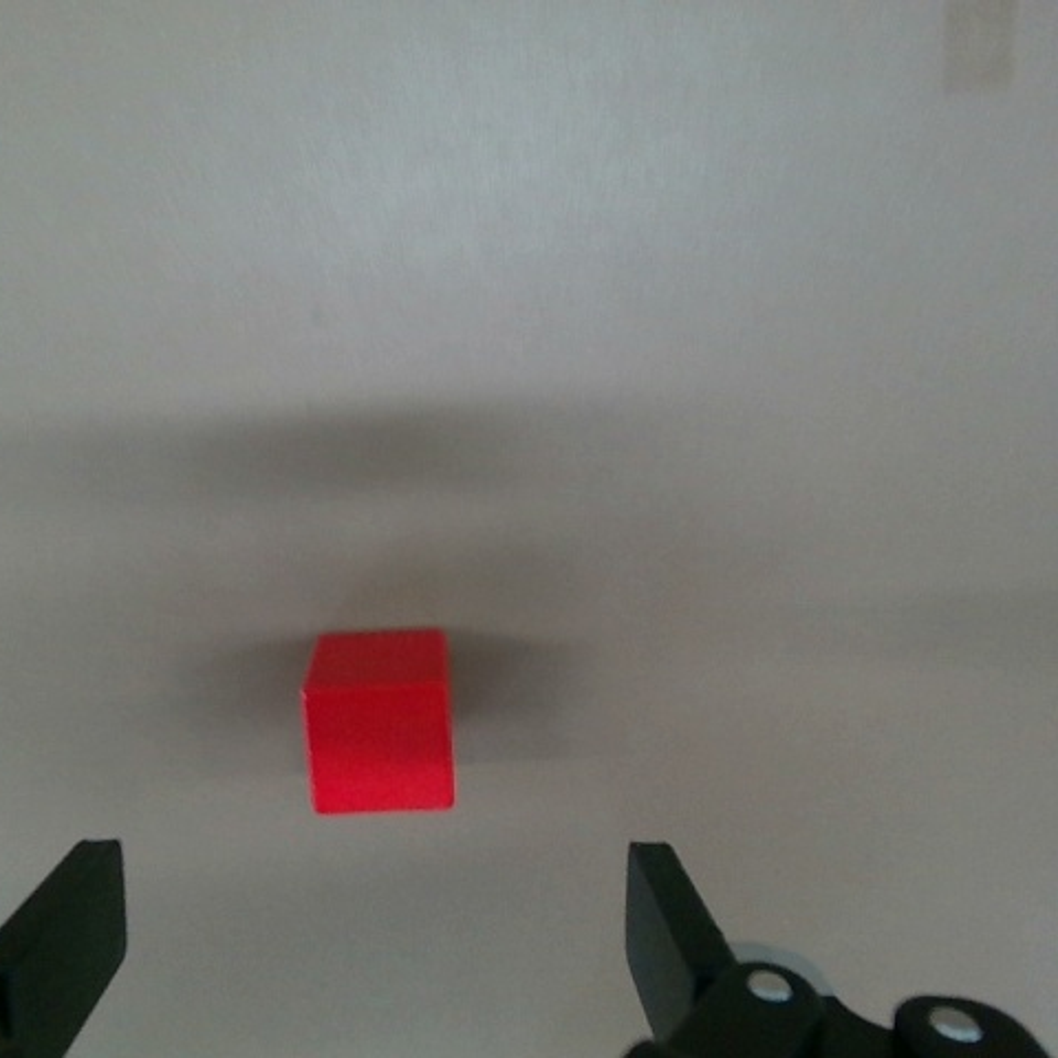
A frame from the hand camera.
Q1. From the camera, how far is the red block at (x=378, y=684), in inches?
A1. 11.0 inches

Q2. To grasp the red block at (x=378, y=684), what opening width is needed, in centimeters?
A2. 4.7 centimeters

